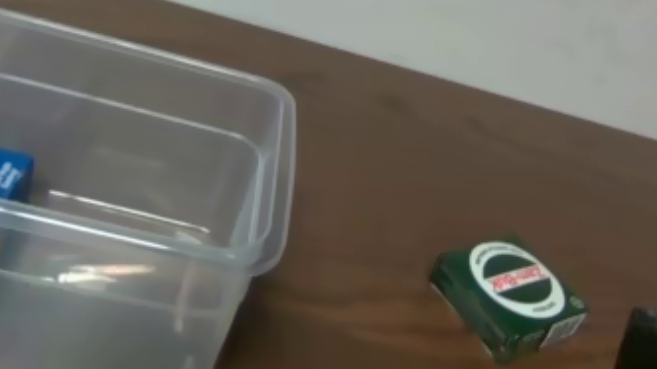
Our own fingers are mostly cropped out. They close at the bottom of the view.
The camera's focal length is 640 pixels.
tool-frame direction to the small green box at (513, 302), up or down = Down.
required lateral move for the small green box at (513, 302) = Right.
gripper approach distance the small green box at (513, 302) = 7.7in.
